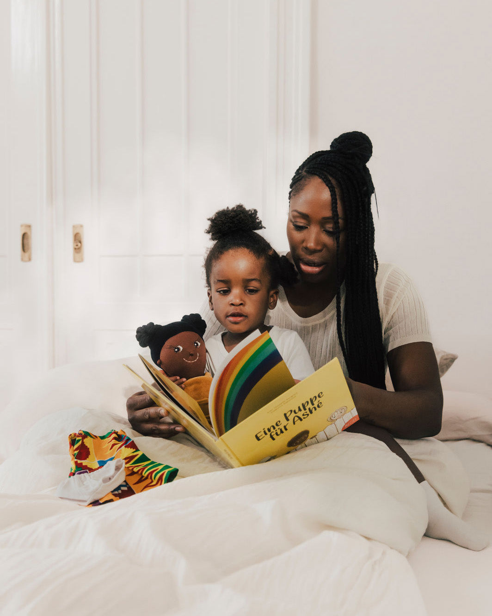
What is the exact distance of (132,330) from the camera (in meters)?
2.07

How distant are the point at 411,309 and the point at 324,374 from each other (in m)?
0.43

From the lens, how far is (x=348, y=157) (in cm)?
102

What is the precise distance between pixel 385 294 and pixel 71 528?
75cm

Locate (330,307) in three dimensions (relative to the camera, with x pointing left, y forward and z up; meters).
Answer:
(-0.18, 1.08, 0.00)

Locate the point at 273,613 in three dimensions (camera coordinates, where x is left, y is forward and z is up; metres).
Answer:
(-0.02, 0.40, -0.24)

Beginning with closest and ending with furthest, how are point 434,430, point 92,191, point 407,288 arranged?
point 434,430 → point 407,288 → point 92,191

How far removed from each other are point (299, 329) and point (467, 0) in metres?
1.31

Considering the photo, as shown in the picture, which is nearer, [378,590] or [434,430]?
[378,590]

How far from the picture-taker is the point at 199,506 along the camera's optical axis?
564 mm

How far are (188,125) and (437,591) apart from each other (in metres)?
1.83

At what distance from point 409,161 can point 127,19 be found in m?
1.27

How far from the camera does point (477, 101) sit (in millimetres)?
1631

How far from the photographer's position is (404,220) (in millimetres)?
1721

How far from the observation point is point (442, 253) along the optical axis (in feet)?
5.53

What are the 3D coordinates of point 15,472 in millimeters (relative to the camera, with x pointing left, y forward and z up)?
(354, 774, -251)

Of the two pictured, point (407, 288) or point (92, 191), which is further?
point (92, 191)

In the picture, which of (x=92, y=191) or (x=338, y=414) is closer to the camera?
(x=338, y=414)

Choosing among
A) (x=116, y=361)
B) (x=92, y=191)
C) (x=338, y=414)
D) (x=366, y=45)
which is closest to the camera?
(x=338, y=414)

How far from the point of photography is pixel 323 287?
3.59ft

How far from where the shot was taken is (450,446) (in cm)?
107

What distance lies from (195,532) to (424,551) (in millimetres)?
322

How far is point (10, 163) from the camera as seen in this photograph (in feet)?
7.06
